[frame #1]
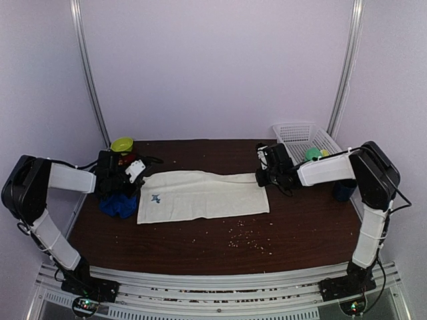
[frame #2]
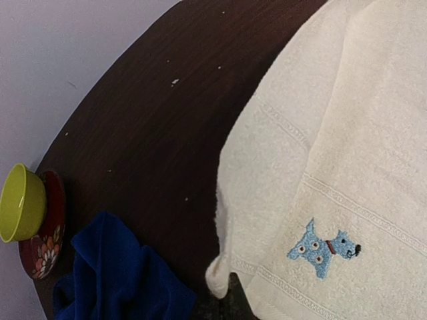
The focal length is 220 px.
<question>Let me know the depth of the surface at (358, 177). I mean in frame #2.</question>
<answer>140 mm</answer>
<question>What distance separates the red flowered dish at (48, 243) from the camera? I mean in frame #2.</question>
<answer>228 mm</answer>
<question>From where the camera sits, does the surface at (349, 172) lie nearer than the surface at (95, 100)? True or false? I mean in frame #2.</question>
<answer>True</answer>
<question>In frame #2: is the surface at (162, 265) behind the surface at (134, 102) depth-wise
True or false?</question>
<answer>False</answer>
